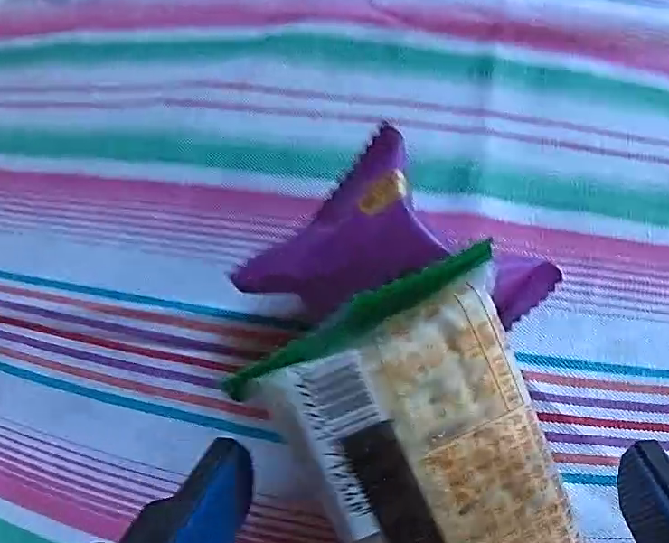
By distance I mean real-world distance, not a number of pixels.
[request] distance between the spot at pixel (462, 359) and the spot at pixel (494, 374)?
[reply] That's roughly 0.7 centimetres.
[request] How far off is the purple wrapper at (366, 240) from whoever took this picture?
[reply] Its depth is about 12.6 centimetres.
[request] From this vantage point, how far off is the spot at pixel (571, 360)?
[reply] Maybe 13.6 centimetres.
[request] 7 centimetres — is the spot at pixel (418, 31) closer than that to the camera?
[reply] no
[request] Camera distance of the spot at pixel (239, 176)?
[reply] Maybe 17.1 centimetres.
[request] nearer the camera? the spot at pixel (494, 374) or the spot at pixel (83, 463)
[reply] The spot at pixel (494, 374) is closest.
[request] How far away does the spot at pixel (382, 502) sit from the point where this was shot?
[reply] The spot at pixel (382, 502) sits about 9.4 centimetres away.
